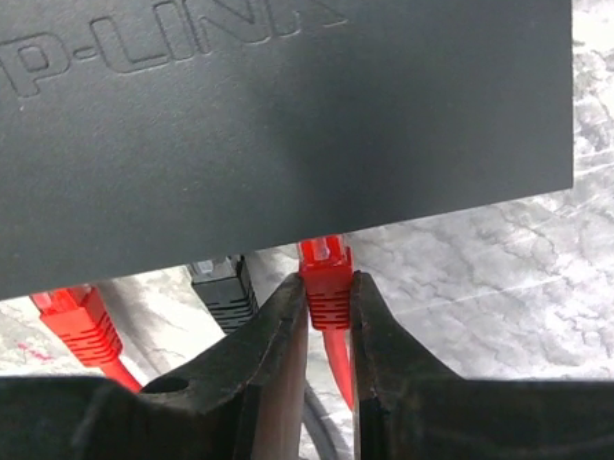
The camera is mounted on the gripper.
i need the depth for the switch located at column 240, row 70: 10.2 centimeters
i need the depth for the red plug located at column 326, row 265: 13.6 centimeters
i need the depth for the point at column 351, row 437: 19.6 centimeters
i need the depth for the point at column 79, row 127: 11.0 centimeters
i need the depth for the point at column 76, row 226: 12.3 centimeters
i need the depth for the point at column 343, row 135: 10.9 centimeters
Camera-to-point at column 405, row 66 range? 9.9 centimeters
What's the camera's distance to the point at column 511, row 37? 9.5 centimeters
